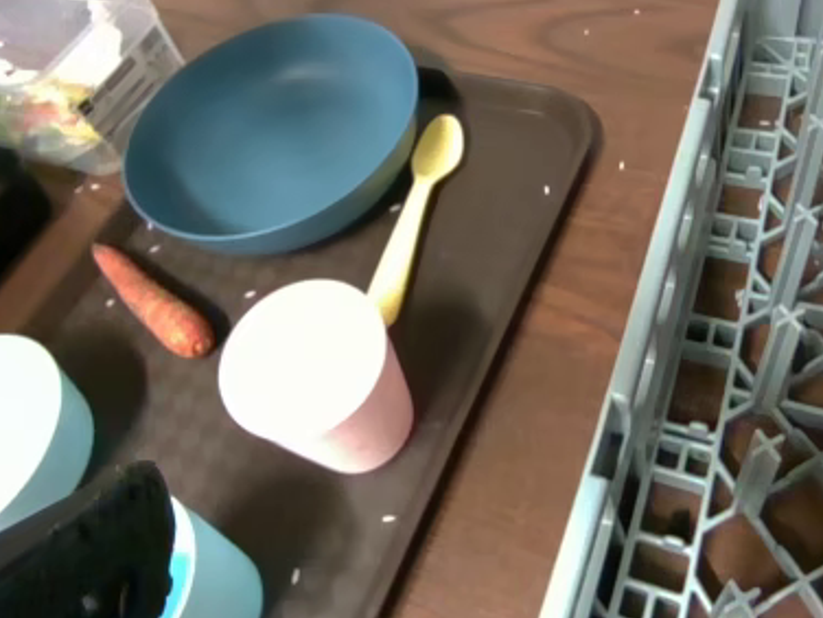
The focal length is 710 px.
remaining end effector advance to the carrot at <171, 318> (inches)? 11.2 inches
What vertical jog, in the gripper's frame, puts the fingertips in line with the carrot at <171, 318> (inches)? Down by 5.1 inches
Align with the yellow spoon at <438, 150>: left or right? Left
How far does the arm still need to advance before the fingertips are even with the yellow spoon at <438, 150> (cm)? 38.7 centimeters
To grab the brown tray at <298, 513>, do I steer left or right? Left
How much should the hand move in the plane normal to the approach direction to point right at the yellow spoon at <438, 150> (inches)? Left by 1.9 inches; down by 2.3 inches
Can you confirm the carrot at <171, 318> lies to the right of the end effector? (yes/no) No
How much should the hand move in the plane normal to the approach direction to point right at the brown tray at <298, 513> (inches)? Left by 4.2 inches; down by 7.7 inches
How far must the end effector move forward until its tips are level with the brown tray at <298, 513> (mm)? 200 millimeters
